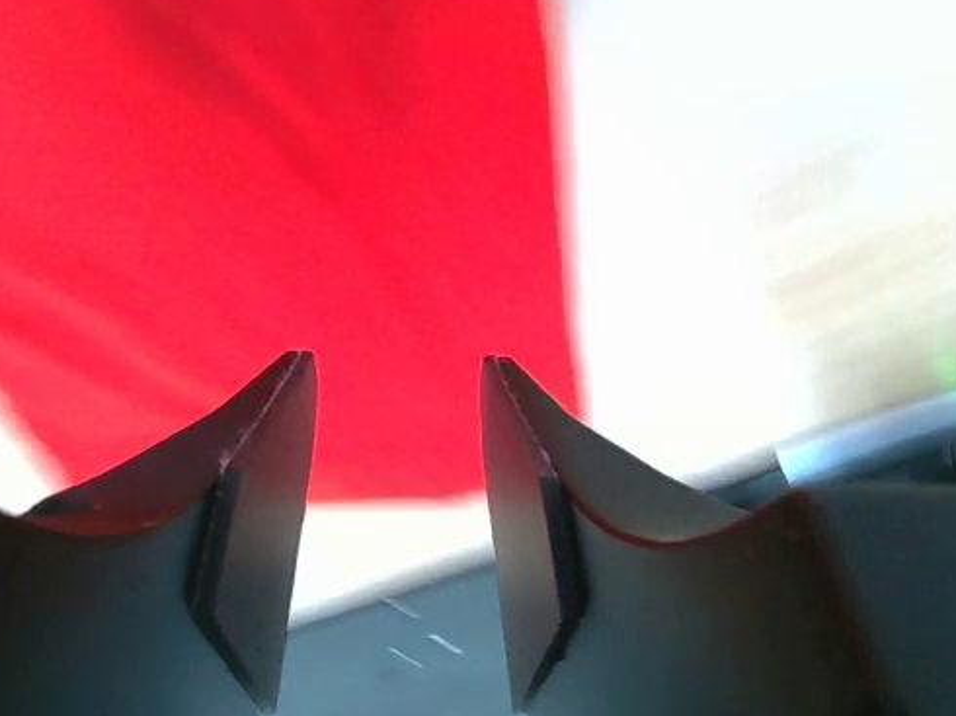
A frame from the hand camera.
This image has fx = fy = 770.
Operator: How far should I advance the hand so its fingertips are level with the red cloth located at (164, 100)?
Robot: ~0.047 m
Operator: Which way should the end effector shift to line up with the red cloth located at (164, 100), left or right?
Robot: Left
